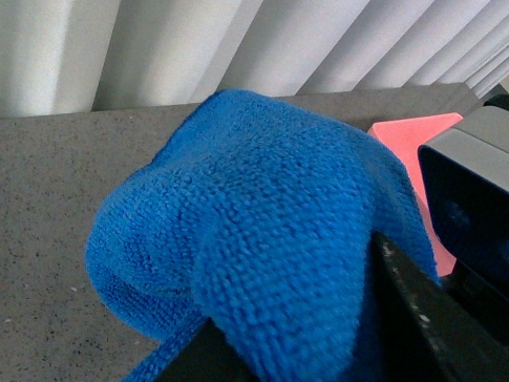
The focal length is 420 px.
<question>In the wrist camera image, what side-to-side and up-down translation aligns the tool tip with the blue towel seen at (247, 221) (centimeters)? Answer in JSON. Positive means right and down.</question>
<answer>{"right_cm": -1.5, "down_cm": -2.2}</answer>
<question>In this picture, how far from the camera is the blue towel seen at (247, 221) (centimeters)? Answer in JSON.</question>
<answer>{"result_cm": 7.5}</answer>
